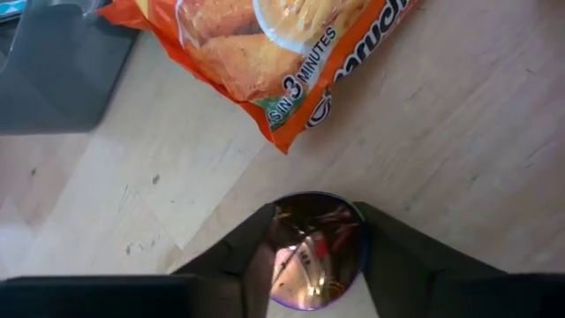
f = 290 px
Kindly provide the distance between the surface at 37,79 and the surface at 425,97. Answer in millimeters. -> 169mm
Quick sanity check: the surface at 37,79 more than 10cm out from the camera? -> yes
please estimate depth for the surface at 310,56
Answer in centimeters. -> 7.8cm
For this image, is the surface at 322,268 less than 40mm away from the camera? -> no
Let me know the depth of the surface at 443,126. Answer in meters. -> 0.094m
